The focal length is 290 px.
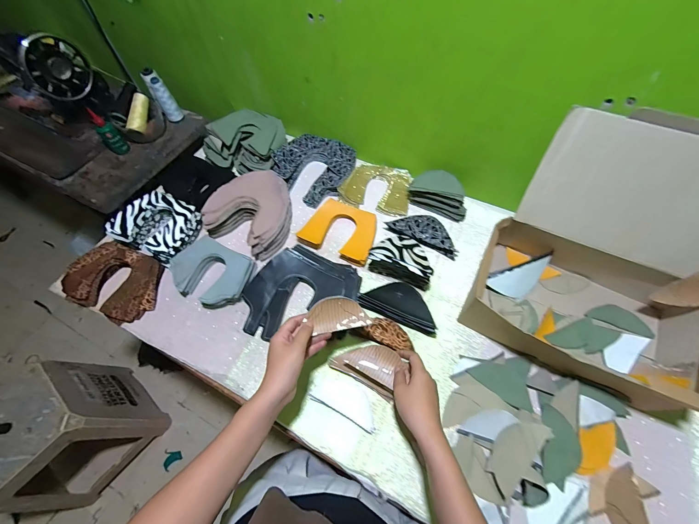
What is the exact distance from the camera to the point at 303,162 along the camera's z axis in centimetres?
74.3

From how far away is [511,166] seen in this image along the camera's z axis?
55.5cm

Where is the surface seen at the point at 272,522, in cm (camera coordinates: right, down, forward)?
(-7.1, 23.7, 26.8)

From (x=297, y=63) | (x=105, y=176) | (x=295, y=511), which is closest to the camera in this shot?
(x=295, y=511)

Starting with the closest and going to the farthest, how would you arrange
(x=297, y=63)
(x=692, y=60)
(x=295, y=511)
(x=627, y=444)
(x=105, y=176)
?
(x=295, y=511)
(x=692, y=60)
(x=627, y=444)
(x=297, y=63)
(x=105, y=176)

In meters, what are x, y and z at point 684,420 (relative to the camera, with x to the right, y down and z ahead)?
(0.520, 0.246, 0.457)

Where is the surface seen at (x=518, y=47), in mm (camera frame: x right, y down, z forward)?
(262, -333, 458)

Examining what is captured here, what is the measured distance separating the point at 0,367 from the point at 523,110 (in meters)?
2.026

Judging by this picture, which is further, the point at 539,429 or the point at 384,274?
the point at 384,274

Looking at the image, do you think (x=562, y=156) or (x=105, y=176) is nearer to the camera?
(x=562, y=156)

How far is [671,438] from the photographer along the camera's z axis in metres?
0.431

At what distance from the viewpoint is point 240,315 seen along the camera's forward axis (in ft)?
1.880

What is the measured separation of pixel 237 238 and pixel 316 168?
27.1 centimetres

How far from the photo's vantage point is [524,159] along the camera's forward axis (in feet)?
1.746

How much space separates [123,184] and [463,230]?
83.7 cm

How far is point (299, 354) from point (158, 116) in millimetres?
811

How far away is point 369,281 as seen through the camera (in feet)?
1.988

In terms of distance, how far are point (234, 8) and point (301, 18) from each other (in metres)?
0.170

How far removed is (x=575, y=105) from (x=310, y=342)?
54.3cm

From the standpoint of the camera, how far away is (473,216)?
659 millimetres

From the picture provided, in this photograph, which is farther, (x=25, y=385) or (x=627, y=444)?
(x=25, y=385)

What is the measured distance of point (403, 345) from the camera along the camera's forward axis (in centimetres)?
51.8

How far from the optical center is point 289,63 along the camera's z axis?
2.070 ft
